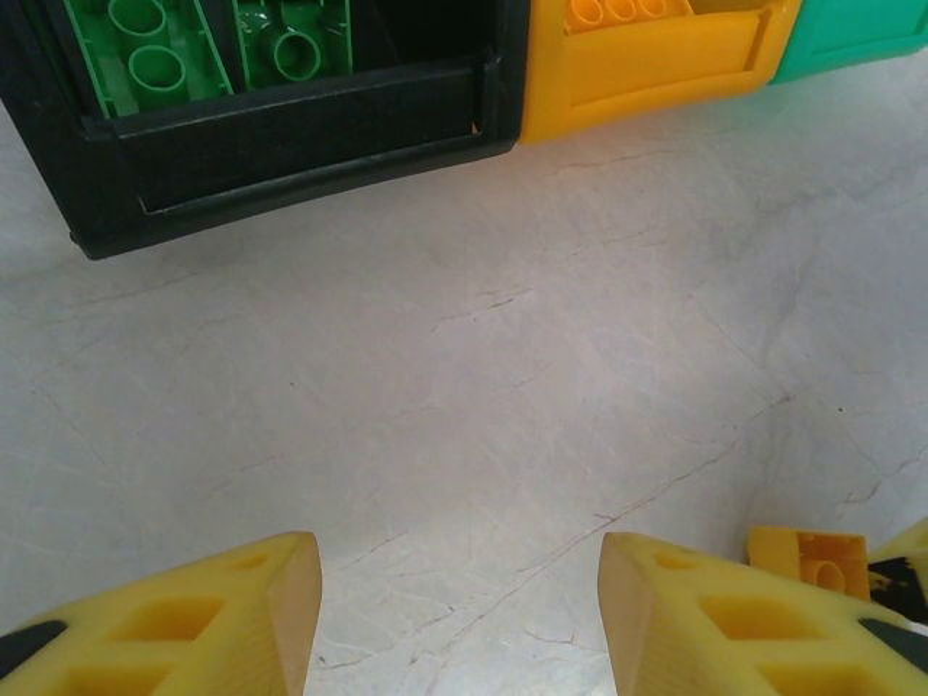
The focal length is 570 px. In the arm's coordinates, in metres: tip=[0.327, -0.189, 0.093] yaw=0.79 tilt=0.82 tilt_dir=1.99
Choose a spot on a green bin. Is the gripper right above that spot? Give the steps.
Green bin: at (856, 38)
Spot straight below the gripper: (365, 549)
Gap right in the picture: about 0.189 m
Gap up in the picture: about 0.197 m
Picture right, in the arm's axes = (cos(yaw), sin(yaw)) = (cos(0.79), sin(0.79)) = (0.704, 0.710)
Picture up, in the arm's axes = (-sin(yaw), cos(yaw)) = (-0.710, 0.704)
Move = gap right * picture right + gap up * picture up = 0.189 * (0.704, 0.710) + 0.197 * (-0.710, 0.704) = (-0.007, 0.273) m
Goal = tip + move = (0.327, -0.189) + (-0.007, 0.273) = (0.320, 0.084) m
Length of the move = sqrt((-0.007)^2 + 0.273^2) = 0.273 m
Lined up (within 0.02 m)? 0.273 >= 0.02, so no
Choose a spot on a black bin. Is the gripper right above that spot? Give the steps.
Black bin: at (292, 137)
Spot straight below the gripper: (365, 549)
Gap right in the picture: about -0.031 m
Gap up in the picture: about 0.096 m
Picture right, in the arm's axes = (cos(yaw), sin(yaw)) = (cos(0.79), sin(0.79)) = (0.704, 0.710)
Picture up, in the arm's axes = (-sin(yaw), cos(yaw)) = (-0.710, 0.704)
Move = gap right * picture right + gap up * picture up = -0.031 * (0.704, 0.710) + 0.096 * (-0.710, 0.704) = (-0.090, 0.046) m
Goal = tip + move = (0.327, -0.189) + (-0.090, 0.046) = (0.237, -0.143) m
Length of the move = sqrt((-0.090)^2 + 0.046^2) = 0.101 m
Lined up (within 0.02 m)? 0.101 >= 0.02, so no
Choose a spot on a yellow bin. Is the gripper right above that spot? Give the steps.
Yellow bin: at (651, 80)
Spot straight below the gripper: (365, 549)
Gap right in the picture: about 0.080 m
Gap up in the picture: about 0.145 m
Picture right, in the arm's axes = (cos(yaw), sin(yaw)) = (cos(0.79), sin(0.79)) = (0.704, 0.710)
Picture up, in the arm's axes = (-sin(yaw), cos(yaw)) = (-0.710, 0.704)
Move = gap right * picture right + gap up * picture up = 0.080 * (0.704, 0.710) + 0.145 * (-0.710, 0.704) = (-0.047, 0.159) m
Goal = tip + move = (0.327, -0.189) + (-0.047, 0.159) = (0.280, -0.030) m
Length of the move = sqrt((-0.047)^2 + 0.159^2) = 0.166 m
Lined up (within 0.02 m)? 0.166 >= 0.02, so no
